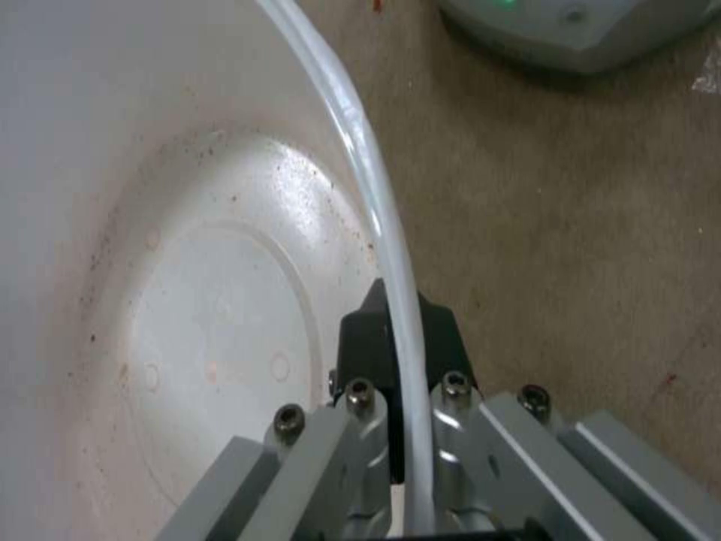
Q1. How much distance separates the camera from the surface at (604, 55), in centimetres? Tell me briefly.
A1. Approximately 53.2 cm.

Q2. Which of these two is further from the camera: the surface at (417, 162), the white container at pixel (150, 226)? Answer in a sentence.
A2. That would be the surface at (417, 162).

Q3. Tell me which of the surface at (101, 213) and the surface at (655, 328) sits nearer to the lens. Tell me briefly.
A3. The surface at (101, 213), it seems.

Q4. How far does the camera sit from the surface at (682, 76), in centimetres? Tell me briefly.
A4. Roughly 56.3 cm.

Q5. The surface at (156, 224) is how far from the camera, in centimetres? Answer in a sentence.
A5. The surface at (156, 224) sits about 21.0 cm away.

Q6. does the surface at (225, 281) exceed 8 cm in distance from the camera
A6. yes

Q7. Using depth, how far is the surface at (417, 162) from the white container at pixel (150, 226), in centimetres? Answer in a sentence.
A7. I get 61.9 cm.

